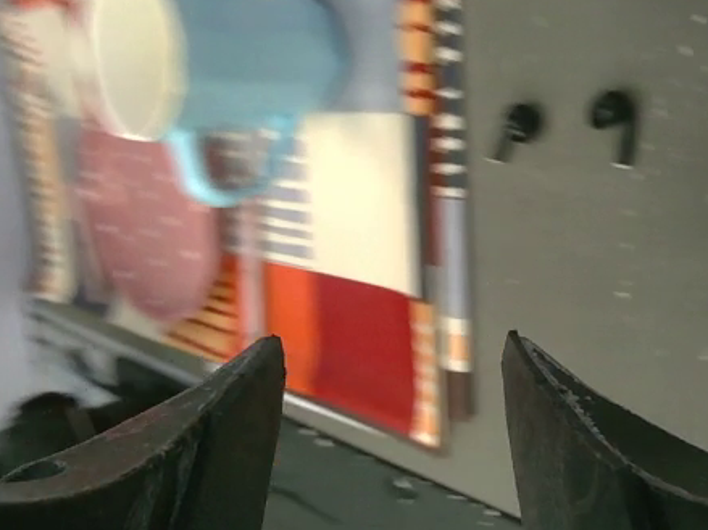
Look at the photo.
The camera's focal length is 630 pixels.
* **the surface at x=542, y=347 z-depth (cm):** 30.1
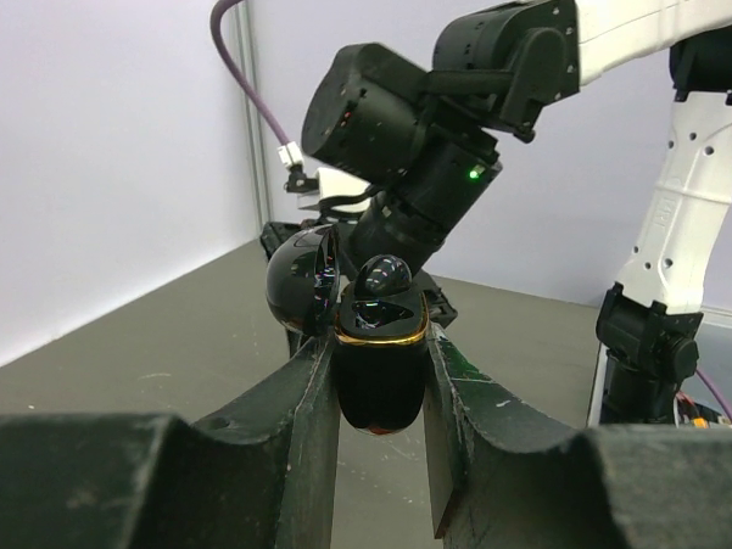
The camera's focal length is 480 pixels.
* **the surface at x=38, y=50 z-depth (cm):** 63.9
